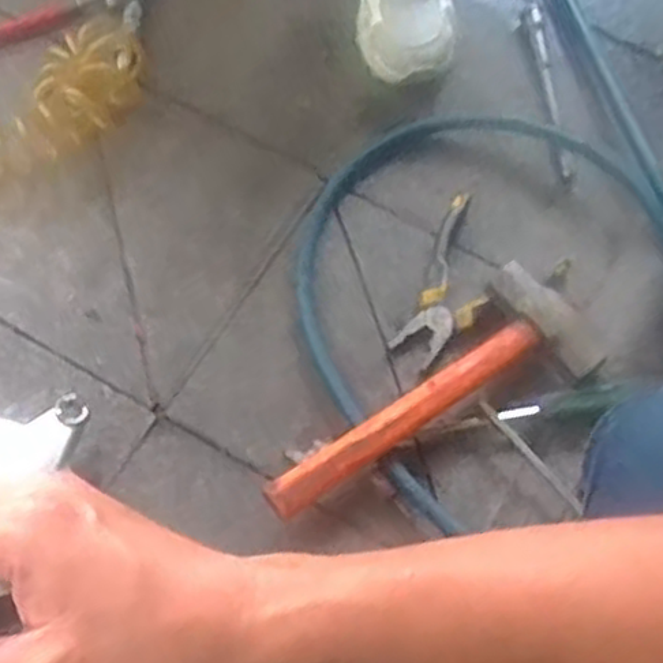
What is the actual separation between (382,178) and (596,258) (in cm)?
21.3

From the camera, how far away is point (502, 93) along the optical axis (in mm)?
951

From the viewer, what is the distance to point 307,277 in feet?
2.81

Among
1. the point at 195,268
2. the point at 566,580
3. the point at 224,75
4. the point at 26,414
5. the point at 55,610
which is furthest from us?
the point at 224,75

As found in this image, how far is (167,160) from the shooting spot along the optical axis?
3.005ft

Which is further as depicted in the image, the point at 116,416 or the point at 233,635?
the point at 116,416

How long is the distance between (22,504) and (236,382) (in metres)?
0.53

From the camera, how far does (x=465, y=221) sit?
0.93 metres

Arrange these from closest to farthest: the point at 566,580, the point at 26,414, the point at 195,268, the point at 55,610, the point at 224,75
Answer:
the point at 55,610 → the point at 566,580 → the point at 26,414 → the point at 195,268 → the point at 224,75

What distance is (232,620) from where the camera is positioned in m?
0.29

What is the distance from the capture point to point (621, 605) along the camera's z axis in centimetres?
31.8

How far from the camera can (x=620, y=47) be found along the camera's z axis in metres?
0.99

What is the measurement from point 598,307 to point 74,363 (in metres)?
0.48

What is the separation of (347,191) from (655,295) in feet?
0.98

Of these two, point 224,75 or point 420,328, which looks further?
point 224,75

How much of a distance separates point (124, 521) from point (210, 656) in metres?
0.05

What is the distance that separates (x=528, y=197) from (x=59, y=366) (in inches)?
18.79

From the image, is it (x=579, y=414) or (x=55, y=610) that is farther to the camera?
(x=579, y=414)

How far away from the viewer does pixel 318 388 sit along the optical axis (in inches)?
31.73

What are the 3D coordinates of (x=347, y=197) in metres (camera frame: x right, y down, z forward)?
(0.012, -0.128, 0.917)

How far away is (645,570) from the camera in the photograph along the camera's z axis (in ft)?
1.05

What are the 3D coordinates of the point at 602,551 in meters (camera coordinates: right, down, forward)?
(0.092, 0.077, 0.326)

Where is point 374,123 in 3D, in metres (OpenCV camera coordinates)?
(0.039, -0.202, 0.938)
